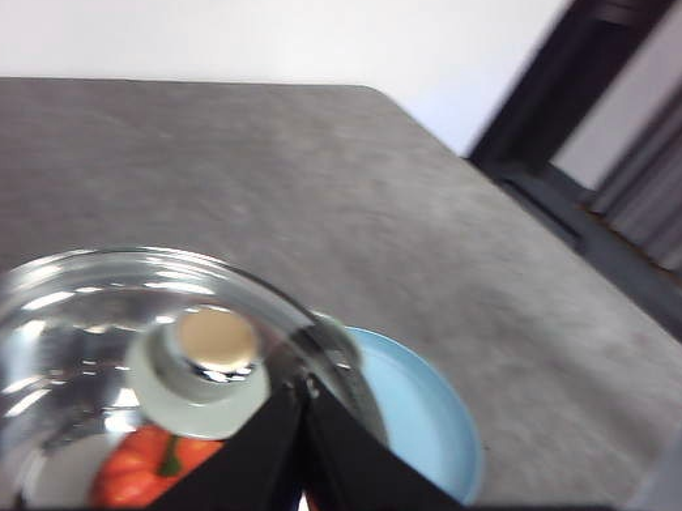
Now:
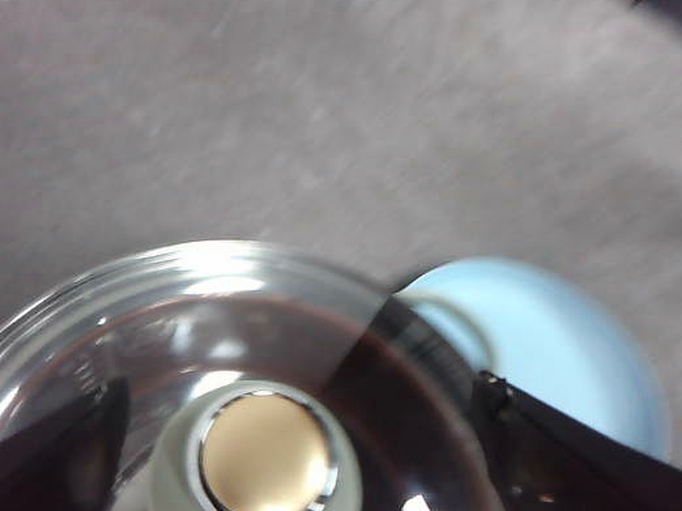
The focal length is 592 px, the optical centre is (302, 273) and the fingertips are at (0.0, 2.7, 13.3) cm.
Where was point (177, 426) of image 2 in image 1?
[150, 335]
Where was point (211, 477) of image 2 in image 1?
[179, 343]
